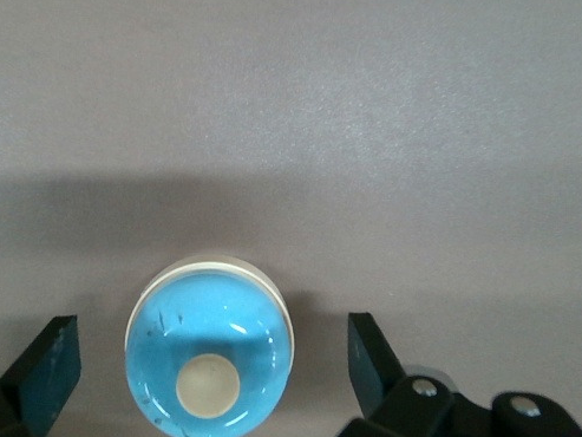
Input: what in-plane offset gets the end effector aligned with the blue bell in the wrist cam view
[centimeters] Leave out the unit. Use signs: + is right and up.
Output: (+0.0, -0.4)
